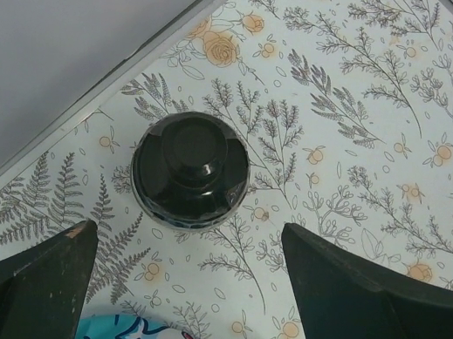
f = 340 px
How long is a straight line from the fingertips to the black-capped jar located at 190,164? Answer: about 3.3 cm
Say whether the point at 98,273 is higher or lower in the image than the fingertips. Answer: lower
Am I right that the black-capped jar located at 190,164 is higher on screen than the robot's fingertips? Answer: yes
